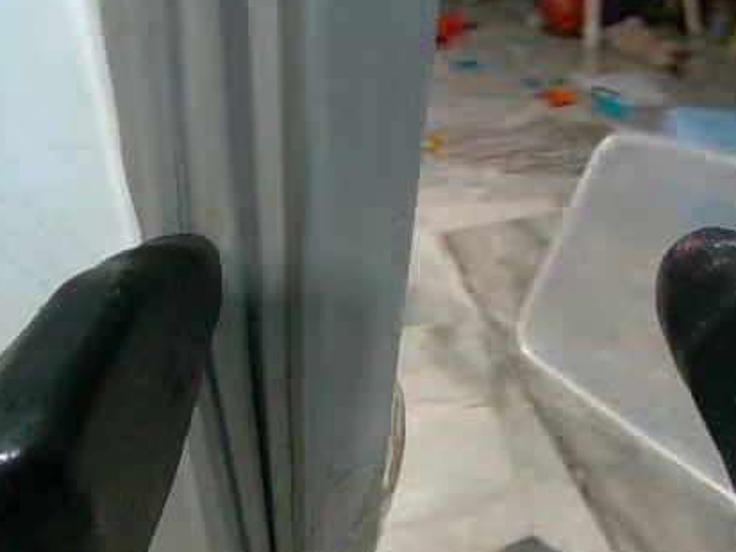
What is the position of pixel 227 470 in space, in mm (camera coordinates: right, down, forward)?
(-26, 36, 137)

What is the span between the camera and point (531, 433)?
1.035 metres

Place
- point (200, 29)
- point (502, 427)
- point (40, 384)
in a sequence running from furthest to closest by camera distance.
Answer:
point (502, 427) → point (200, 29) → point (40, 384)

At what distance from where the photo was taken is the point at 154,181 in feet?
0.345

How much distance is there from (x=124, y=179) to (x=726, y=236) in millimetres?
85

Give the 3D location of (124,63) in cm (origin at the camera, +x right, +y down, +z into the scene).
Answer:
(-3.3, -2.9, 9.7)

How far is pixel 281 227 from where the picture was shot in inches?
4.08

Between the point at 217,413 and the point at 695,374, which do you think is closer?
the point at 695,374

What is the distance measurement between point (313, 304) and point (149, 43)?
0.046 m

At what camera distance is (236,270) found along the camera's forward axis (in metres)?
0.117

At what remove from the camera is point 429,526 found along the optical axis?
963 mm

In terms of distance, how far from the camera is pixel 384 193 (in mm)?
110

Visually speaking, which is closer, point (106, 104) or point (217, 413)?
point (106, 104)

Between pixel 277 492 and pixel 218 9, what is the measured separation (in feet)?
0.295

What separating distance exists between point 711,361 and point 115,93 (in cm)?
8.6

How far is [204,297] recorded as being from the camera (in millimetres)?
96

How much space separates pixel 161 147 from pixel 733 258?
0.248ft

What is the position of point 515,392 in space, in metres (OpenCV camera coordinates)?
(0.217, 0.170, 1.073)

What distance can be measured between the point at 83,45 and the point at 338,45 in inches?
1.58

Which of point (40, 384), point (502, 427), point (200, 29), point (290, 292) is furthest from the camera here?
point (502, 427)

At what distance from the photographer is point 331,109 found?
0.093 meters

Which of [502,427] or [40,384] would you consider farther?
[502,427]

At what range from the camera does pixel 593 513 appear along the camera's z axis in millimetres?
977
